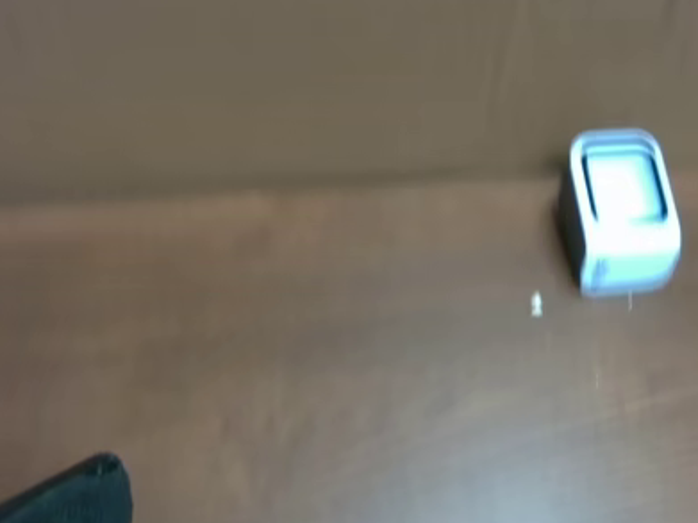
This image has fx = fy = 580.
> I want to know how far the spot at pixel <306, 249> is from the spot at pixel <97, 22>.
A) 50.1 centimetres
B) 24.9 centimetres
B) 24.9 centimetres
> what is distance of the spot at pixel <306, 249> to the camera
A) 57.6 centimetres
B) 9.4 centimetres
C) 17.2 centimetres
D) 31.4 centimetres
A) 57.6 centimetres
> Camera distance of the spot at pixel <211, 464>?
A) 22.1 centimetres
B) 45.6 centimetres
B) 45.6 centimetres
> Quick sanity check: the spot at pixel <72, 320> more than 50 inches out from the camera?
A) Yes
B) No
B) No
